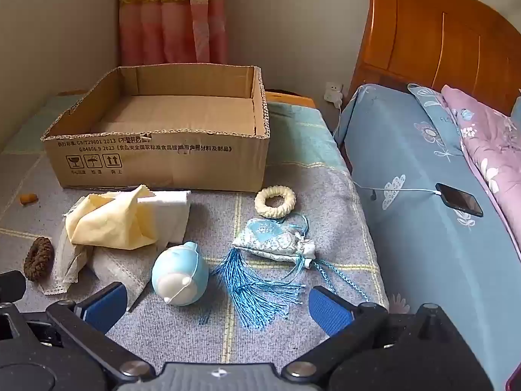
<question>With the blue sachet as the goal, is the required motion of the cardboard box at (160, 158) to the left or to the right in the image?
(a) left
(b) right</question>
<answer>(b) right</answer>
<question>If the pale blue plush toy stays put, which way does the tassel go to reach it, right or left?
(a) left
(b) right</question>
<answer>(a) left</answer>
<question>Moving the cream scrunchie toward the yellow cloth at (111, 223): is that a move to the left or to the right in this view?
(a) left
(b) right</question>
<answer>(a) left</answer>
